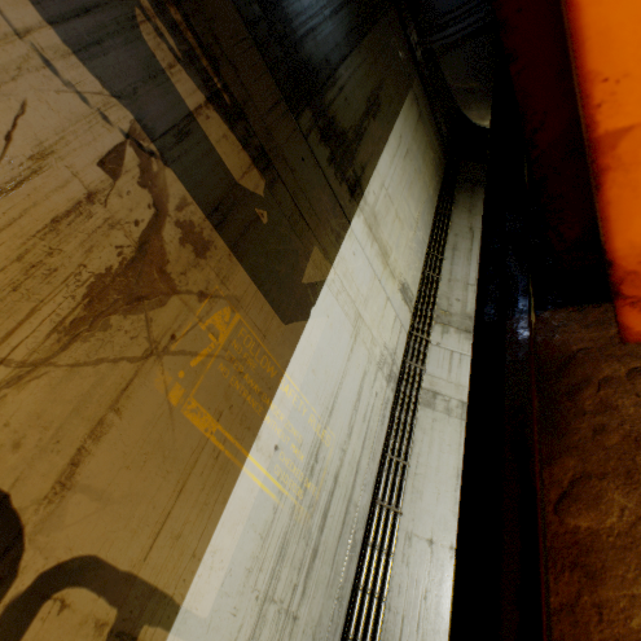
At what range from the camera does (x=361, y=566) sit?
438 centimetres

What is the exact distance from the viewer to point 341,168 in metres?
5.29

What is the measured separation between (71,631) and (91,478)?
0.71 metres

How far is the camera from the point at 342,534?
4286 millimetres

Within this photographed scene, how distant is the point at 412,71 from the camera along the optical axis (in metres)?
8.74

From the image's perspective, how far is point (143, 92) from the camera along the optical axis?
2.78 m

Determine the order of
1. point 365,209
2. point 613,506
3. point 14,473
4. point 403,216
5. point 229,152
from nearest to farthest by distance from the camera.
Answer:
point 613,506 → point 14,473 → point 229,152 → point 365,209 → point 403,216

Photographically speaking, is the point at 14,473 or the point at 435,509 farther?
the point at 435,509

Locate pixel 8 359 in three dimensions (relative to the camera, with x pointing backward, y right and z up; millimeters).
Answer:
(-1933, -1546, -191)

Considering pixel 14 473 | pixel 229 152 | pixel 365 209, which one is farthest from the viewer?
pixel 365 209

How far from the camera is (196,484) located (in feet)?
9.27

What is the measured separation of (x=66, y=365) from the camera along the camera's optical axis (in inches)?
85.4

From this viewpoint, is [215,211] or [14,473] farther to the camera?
[215,211]

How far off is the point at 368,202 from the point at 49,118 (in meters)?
4.34

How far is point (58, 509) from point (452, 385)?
5062mm

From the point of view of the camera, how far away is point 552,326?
1.22m

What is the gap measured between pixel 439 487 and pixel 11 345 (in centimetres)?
465

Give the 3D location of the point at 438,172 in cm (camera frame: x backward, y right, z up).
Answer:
(-936, 260, 333)

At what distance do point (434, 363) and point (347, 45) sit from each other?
4866mm

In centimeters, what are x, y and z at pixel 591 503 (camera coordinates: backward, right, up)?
(-90, 53, -36)

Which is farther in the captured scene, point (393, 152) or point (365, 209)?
point (393, 152)

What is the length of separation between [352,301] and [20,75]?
3809 mm

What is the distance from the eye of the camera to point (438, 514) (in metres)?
4.91
